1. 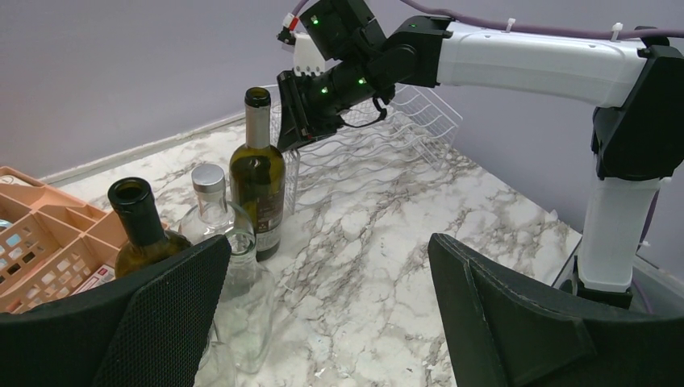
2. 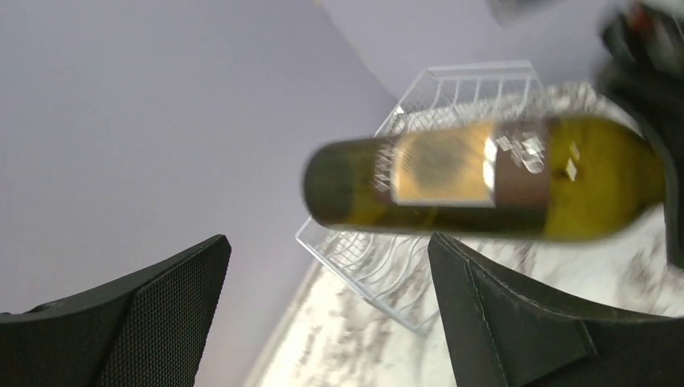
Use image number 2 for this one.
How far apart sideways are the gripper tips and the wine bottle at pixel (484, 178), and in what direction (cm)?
Right 8.2 cm
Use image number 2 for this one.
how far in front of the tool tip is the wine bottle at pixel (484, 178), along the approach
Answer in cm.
Roughly 4.5 cm
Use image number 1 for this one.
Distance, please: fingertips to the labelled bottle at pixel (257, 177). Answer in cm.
Roughly 31.5 cm
